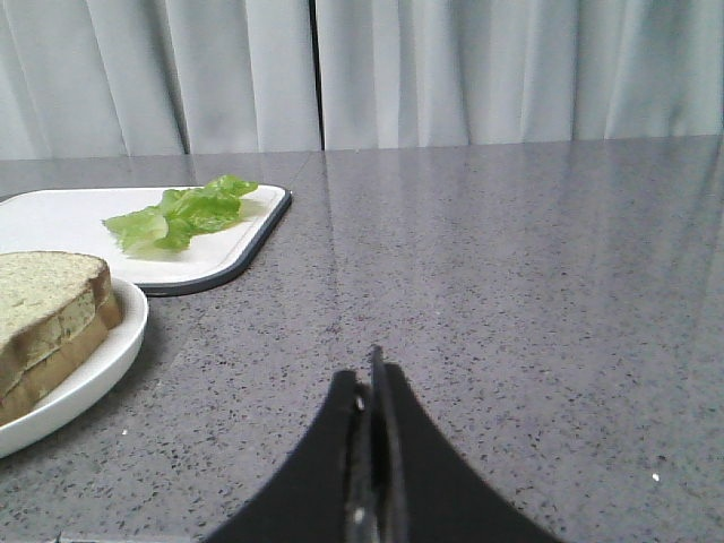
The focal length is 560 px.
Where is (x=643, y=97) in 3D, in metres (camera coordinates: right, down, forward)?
(0.362, -0.204, 0.716)

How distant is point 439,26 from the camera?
687 millimetres

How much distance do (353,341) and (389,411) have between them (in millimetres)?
228

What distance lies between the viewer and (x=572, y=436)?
0.793 ft

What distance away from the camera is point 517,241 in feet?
1.451

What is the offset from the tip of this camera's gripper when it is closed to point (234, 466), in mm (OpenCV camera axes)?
(-55, 56, 119)

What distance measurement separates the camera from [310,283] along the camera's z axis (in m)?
0.391

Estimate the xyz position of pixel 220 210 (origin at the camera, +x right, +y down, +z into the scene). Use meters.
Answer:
(-0.122, -0.042, 0.490)

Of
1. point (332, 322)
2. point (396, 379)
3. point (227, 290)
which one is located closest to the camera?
point (396, 379)

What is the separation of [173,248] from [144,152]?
0.431 metres

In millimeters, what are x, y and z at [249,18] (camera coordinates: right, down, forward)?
(-141, -309, 723)

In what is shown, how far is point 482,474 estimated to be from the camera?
224mm

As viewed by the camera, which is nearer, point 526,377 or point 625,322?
point 526,377

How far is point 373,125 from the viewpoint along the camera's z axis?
0.774 metres

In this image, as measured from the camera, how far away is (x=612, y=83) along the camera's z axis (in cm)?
71.1

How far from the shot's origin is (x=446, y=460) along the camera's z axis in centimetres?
7.8

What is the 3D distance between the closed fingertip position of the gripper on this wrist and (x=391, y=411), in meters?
0.025

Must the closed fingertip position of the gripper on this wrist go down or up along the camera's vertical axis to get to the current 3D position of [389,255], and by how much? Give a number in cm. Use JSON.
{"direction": "up", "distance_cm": 3.4}

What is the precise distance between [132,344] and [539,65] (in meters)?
0.607

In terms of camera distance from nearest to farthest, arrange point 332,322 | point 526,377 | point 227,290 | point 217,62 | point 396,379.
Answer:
point 396,379 → point 526,377 → point 332,322 → point 227,290 → point 217,62

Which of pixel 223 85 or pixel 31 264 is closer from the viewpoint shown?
pixel 31 264

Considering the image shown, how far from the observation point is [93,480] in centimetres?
23.3

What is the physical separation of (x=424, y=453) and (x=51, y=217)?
555 mm

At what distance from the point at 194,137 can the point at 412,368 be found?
2.006ft

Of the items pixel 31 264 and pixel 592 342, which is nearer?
pixel 592 342

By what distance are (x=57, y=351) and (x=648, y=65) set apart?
718 mm

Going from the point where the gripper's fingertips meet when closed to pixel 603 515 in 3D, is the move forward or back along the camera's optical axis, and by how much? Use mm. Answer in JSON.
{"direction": "forward", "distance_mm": 88}
